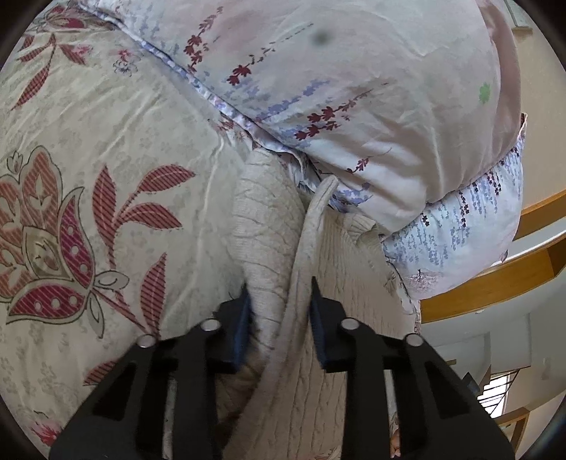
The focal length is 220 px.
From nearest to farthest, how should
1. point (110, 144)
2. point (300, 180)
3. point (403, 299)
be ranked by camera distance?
point (110, 144) < point (300, 180) < point (403, 299)

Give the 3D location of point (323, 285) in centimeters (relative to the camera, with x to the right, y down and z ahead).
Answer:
(3.2, 4.2, 16.1)

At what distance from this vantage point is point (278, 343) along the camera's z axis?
0.097 m

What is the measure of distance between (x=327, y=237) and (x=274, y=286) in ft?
0.300

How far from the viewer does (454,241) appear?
31.5 centimetres

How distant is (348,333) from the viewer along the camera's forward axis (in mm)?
73

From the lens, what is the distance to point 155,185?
0.320 ft

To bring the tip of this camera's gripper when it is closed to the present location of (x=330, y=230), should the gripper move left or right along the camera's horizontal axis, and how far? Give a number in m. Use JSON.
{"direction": "right", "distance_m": 0.046}

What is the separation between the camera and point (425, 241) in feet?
1.060

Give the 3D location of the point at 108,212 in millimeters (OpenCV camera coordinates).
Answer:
(-78, -8, 75)

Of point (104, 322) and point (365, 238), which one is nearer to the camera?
point (104, 322)

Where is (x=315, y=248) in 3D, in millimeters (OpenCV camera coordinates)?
(21, 11, 132)

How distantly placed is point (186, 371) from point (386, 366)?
72 mm

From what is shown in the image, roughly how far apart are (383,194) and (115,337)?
0.234 meters

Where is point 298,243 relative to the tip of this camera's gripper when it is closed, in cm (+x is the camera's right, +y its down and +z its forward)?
(1.1, -2.7, 0.6)

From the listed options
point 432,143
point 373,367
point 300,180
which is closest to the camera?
point 373,367

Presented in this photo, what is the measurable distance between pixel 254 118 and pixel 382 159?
0.111m

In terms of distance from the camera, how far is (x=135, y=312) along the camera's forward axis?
0.240 ft

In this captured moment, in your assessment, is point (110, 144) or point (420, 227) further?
point (420, 227)

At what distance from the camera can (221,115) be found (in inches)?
5.92

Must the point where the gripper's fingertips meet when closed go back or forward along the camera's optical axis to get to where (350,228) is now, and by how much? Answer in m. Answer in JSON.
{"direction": "forward", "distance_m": 0.092}

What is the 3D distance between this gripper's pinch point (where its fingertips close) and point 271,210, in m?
0.048

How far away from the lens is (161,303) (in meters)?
0.084

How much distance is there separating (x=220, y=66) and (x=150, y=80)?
5.1 centimetres

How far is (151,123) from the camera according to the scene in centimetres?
10.1

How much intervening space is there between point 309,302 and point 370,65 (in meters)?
0.144

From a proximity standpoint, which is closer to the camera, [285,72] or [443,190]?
[285,72]
